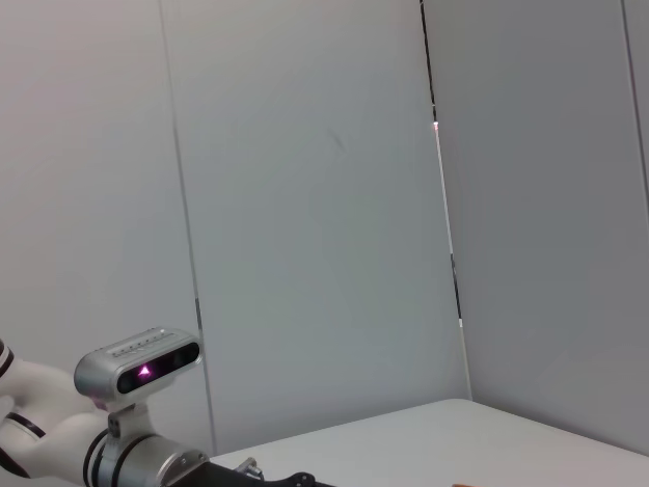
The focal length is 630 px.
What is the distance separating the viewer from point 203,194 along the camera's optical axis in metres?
0.892

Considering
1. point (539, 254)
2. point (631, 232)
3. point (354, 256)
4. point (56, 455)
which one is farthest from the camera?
point (354, 256)

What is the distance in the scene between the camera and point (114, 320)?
84.9cm

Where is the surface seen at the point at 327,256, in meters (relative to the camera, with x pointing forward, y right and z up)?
(0.958, 0.005, -0.021)

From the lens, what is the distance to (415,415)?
0.955 meters

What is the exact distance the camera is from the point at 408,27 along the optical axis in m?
1.009

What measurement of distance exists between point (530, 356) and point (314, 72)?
52.0 cm

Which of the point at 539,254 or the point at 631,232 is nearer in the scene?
the point at 631,232

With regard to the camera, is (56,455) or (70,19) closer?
(56,455)

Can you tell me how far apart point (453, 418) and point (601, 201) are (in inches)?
15.19

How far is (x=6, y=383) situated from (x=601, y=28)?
66.8 cm

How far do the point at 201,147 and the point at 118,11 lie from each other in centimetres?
20.7

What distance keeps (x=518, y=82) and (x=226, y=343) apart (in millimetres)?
531

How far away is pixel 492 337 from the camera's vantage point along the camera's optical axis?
3.131 ft

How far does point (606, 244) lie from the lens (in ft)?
2.343

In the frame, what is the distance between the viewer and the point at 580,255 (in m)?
0.755

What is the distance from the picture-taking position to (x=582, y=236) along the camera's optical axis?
0.748m

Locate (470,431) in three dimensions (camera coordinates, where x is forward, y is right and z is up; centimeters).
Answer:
(85.5, 19.8, -25.5)

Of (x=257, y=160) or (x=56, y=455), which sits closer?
(x=56, y=455)

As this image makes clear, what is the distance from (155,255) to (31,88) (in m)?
0.263

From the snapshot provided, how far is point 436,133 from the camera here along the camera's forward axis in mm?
1023

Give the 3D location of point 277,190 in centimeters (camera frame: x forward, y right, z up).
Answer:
(93.1, -6.9, 7.9)

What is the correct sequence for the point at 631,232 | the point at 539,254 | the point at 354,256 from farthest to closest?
1. the point at 354,256
2. the point at 539,254
3. the point at 631,232
